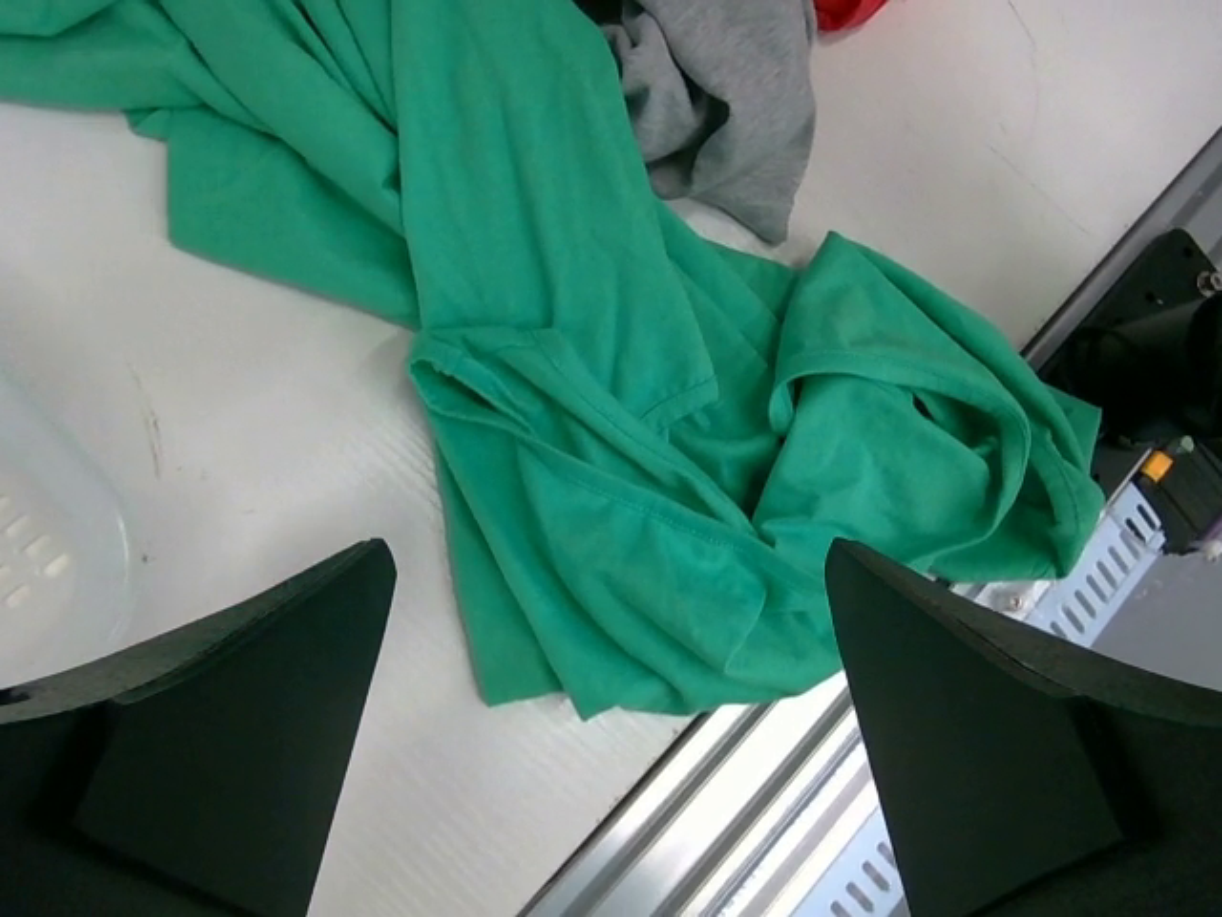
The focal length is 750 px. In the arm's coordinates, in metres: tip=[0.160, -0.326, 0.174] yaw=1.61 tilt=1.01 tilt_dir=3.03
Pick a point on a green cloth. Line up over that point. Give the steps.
Green cloth: pixel (669, 411)
Where the gripper would land: (526, 552)
Error right in the picture ~ 0.054 m
Error up in the picture ~ 0.056 m
Picture right, in the arm's axes = (cos(yaw), sin(yaw)) = (cos(1.61), sin(1.61)) = (-0.039, 0.999)
Picture up, in the arm's axes = (-sin(yaw), cos(yaw)) = (-0.999, -0.039)
Move = error right * picture right + error up * picture up = 0.054 * (-0.039, 0.999) + 0.056 * (-0.999, -0.039) = (-0.058, 0.052) m
Goal = tip + move = (0.160, -0.326) + (-0.058, 0.052) = (0.102, -0.274) m
Length of the move = sqrt((-0.058)**2 + 0.052**2) = 0.078 m
Lined up before moving (within 0.02 m)? 0.078 >= 0.02, so no
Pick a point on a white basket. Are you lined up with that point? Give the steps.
White basket: pixel (44, 631)
Where the gripper would land: (526, 552)
Error right in the picture ~ -0.168 m
Error up in the picture ~ -0.028 m
Picture right, in the arm's axes = (cos(yaw), sin(yaw)) = (cos(1.61), sin(1.61)) = (-0.039, 0.999)
Picture up, in the arm's axes = (-sin(yaw), cos(yaw)) = (-0.999, -0.039)
Move = error right * picture right + error up * picture up = -0.168 * (-0.039, 0.999) + (-0.028) * (-0.999, -0.039) = (0.035, -0.167) m
Goal = tip + move = (0.160, -0.326) + (0.035, -0.167) = (0.195, -0.493) m
Length of the move = sqrt(0.035**2 + (-0.167)**2) = 0.171 m
Lined up (within 0.02 m)? 0.171 >= 0.02, so no
